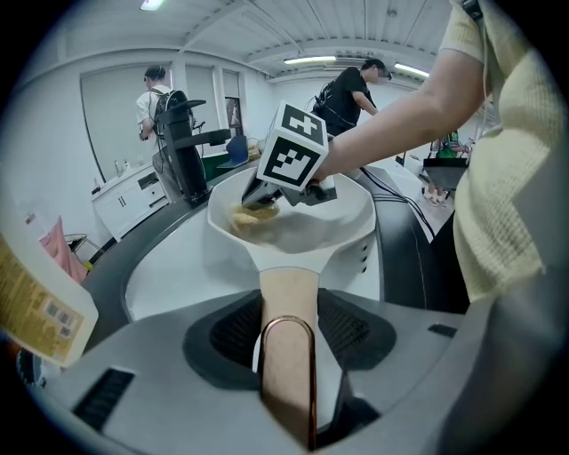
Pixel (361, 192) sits 26.4 cm from the camera.
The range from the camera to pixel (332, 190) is 23.5 cm.
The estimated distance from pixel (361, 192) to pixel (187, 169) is 36.1 cm.
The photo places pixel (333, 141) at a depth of 17.7 cm.
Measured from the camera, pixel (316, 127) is 13.6 cm away.
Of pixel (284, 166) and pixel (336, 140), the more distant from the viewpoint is pixel (336, 140).
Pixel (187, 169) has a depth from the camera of 21.5 cm.
